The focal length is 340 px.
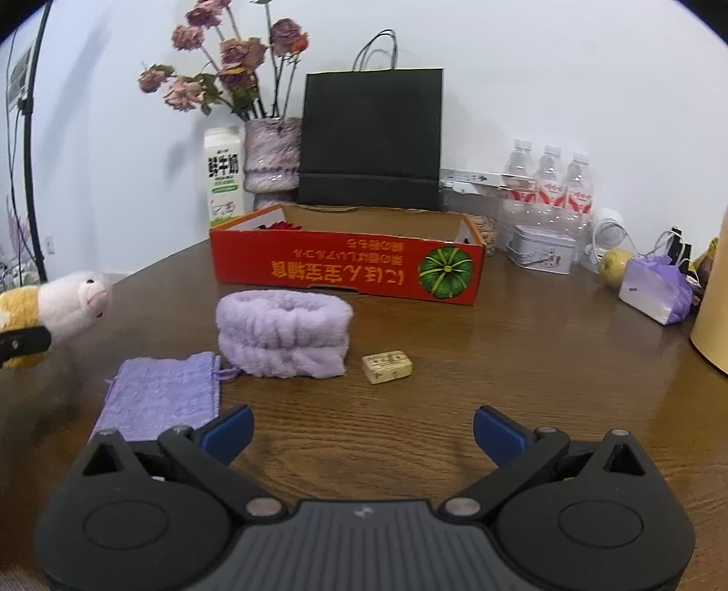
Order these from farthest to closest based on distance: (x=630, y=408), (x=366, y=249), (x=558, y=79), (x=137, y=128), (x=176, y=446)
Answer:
(x=137, y=128), (x=558, y=79), (x=366, y=249), (x=630, y=408), (x=176, y=446)

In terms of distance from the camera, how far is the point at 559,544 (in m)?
0.04

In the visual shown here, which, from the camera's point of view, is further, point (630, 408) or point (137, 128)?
point (137, 128)

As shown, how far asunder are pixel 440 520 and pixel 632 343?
1.264 feet

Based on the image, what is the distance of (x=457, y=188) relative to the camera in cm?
51.0

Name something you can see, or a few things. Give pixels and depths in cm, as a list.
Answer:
- black paper bag (371, 136): 50.7 cm
- purple pouch (164, 393): 20.5 cm
- milk carton (223, 177): 55.1 cm
- tin (541, 250): 49.4 cm
- purple packet (655, 291): 35.2 cm
- open red cardboard box (346, 268): 36.8 cm

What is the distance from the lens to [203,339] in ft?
0.94

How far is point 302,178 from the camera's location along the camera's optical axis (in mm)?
565

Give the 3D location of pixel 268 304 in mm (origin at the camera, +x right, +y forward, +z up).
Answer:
(-65, 221, 16)

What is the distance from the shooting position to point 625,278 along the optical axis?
0.40 meters

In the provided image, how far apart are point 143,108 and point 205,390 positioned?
95.2 centimetres

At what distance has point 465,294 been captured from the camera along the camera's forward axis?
1.177 feet

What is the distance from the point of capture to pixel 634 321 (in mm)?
353

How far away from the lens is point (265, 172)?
55.9 centimetres

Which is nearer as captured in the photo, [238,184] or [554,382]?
[554,382]

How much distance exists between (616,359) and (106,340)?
20.53 inches

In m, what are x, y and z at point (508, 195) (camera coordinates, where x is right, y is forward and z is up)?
(0.256, 0.537, 0.237)

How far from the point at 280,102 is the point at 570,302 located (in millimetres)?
685
